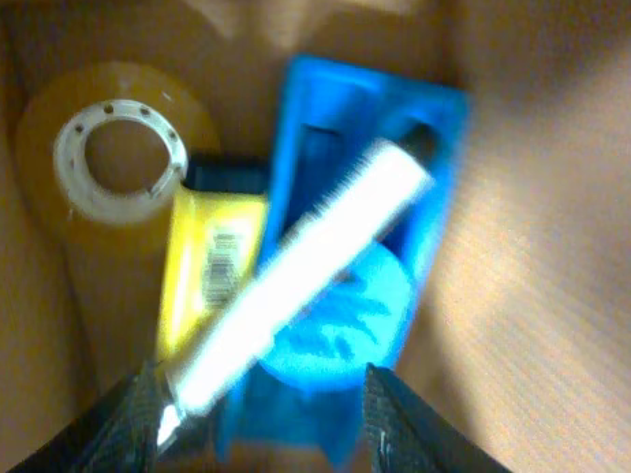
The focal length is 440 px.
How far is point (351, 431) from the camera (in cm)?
16.0
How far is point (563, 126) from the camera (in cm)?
9.6
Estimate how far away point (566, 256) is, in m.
0.10
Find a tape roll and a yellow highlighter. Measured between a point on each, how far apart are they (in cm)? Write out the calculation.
Tape roll: pixel (101, 219), depth ≈ 13.1 cm
Yellow highlighter: pixel (220, 198), depth ≈ 11.3 cm
Difference in the image plane ≈ 3.7 cm
Depth difference = 13.1 - 11.3 = 1.8 cm
Distance = √(difference in the image plane² + depth difference²) = √(3.7² + 1.8²) = 4.1 cm
